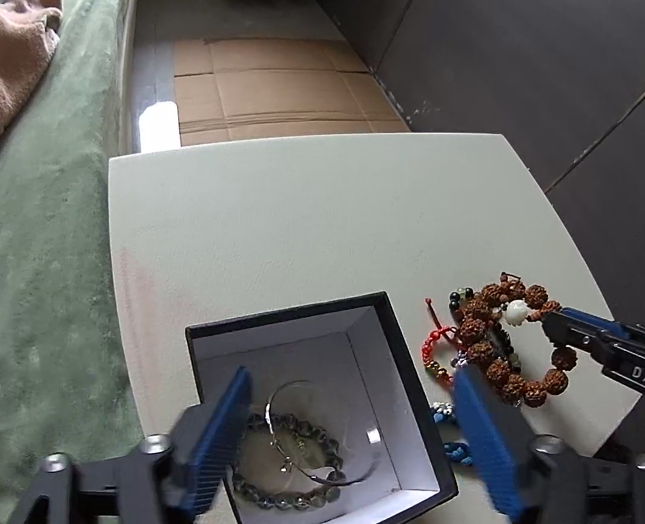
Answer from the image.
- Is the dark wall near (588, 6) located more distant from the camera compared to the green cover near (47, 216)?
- Yes
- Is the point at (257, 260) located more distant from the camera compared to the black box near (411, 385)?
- Yes
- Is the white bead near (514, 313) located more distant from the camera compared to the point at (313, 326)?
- Yes
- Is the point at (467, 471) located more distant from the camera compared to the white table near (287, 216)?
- No
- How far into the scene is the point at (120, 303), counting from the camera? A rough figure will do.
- Estimated at 21 centimetres.
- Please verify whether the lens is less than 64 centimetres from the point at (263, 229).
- Yes
